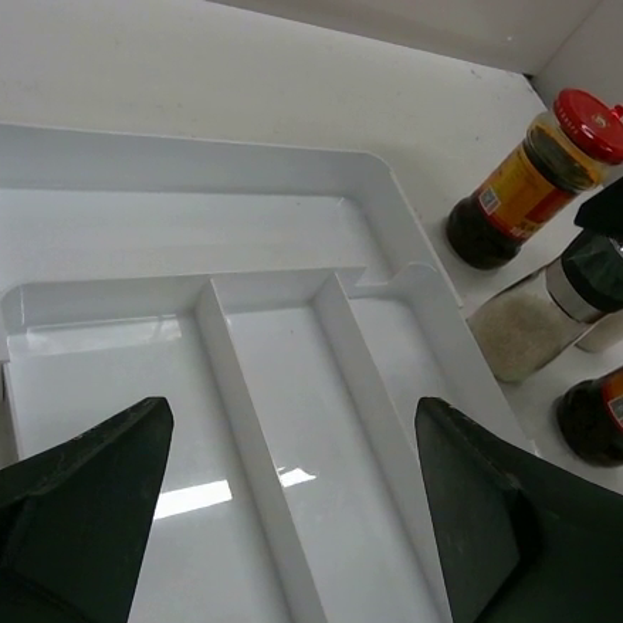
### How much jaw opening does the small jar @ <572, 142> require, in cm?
About 5.4 cm.

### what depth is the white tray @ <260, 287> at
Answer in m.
0.319 m, roughly.

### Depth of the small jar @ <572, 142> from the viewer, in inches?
The camera is 14.3 in from the small jar @ <572, 142>.

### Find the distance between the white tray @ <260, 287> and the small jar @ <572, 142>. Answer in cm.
23.1 cm

